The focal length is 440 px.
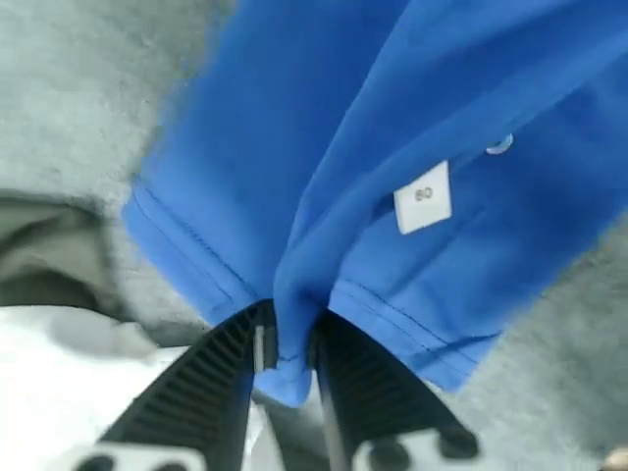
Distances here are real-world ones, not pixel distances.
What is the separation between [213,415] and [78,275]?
12.0 centimetres

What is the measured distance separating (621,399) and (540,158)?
0.456 ft

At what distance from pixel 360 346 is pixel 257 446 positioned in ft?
0.419

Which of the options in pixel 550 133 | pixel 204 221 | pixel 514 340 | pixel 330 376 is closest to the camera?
pixel 330 376

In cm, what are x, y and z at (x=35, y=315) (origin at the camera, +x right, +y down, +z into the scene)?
(-10.5, 3.0, 16.8)

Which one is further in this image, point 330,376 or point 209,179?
point 209,179

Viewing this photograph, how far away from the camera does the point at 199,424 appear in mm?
84

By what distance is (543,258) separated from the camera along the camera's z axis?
0.175 m

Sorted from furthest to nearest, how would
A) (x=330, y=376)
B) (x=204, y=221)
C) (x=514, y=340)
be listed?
(x=514, y=340)
(x=204, y=221)
(x=330, y=376)

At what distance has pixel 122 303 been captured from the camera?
0.203 m

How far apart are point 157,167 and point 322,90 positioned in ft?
0.244

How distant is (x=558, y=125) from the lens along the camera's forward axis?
0.514ft

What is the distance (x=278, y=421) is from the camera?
0.226 m

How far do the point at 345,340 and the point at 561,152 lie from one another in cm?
11.0

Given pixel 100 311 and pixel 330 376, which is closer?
pixel 330 376

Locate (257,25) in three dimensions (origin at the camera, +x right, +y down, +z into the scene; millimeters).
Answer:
(-19, -74, 156)

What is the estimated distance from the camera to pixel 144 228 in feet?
0.619

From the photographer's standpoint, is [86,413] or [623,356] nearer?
[86,413]

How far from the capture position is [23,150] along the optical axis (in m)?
0.180

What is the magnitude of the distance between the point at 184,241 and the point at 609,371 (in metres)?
0.206

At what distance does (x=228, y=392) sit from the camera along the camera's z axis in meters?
0.095

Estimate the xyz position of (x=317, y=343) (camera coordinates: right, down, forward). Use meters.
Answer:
(0.002, 0.029, 0.119)

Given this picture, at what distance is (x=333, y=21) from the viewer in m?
0.148
